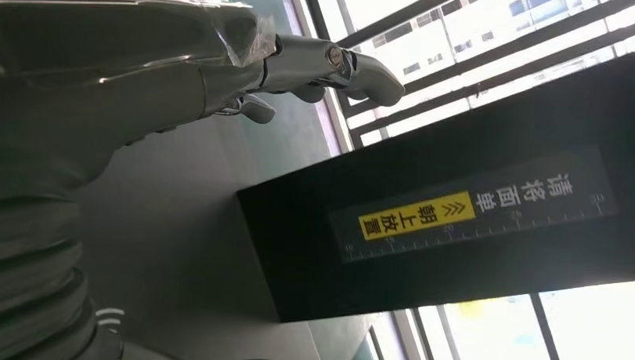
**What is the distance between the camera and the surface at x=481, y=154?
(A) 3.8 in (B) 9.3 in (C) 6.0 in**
(B) 9.3 in

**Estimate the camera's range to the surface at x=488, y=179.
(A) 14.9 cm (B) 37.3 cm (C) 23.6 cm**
(C) 23.6 cm

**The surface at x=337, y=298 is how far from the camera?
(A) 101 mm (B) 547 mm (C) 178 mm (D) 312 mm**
(D) 312 mm

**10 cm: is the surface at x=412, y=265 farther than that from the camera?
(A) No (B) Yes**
(B) Yes

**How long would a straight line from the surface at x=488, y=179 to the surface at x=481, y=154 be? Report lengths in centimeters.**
1.8 cm.

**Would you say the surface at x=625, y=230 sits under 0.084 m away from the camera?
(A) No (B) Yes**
(A) No

